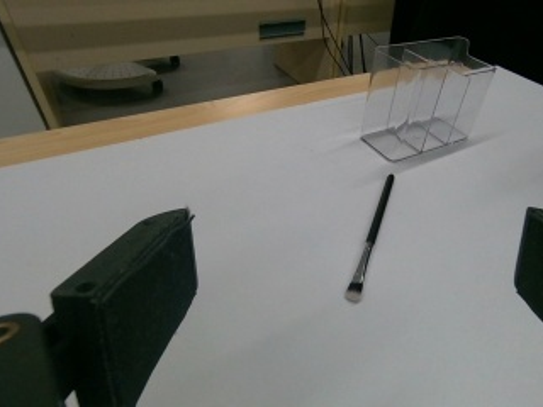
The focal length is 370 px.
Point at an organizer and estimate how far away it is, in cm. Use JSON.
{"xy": [430, 80], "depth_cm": 33.9}
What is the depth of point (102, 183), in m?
0.324
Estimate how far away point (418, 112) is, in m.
0.357
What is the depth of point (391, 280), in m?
0.269
